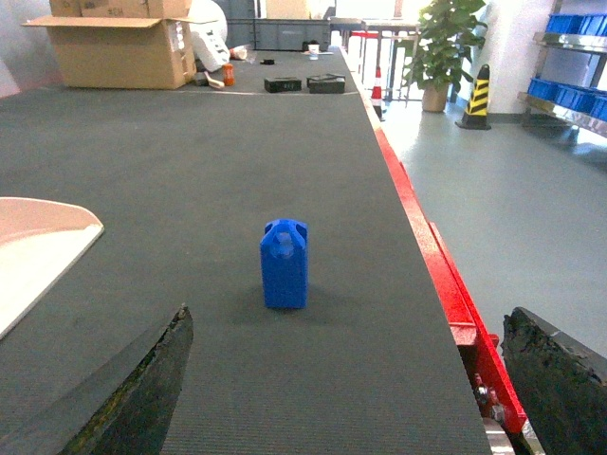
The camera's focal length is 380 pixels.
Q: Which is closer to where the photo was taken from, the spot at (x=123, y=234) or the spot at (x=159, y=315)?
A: spot at (x=159, y=315)
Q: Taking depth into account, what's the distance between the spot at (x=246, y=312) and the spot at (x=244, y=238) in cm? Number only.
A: 15.9
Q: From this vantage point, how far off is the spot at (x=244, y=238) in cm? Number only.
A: 54.3
